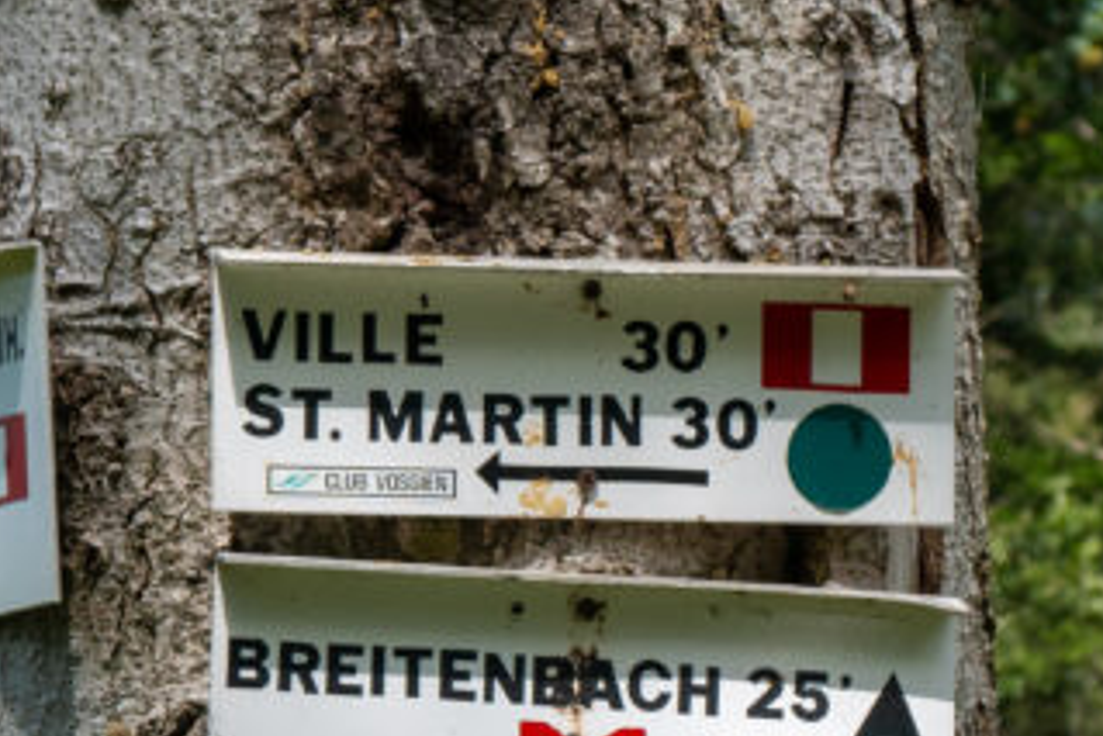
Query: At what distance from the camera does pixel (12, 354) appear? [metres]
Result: 1.512
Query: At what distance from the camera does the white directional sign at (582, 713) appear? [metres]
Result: 1.457
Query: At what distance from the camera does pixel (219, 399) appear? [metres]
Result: 1.473
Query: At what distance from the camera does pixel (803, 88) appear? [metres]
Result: 1.477
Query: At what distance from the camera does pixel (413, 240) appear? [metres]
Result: 1.467
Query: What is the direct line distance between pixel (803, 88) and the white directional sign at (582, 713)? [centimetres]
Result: 22.4
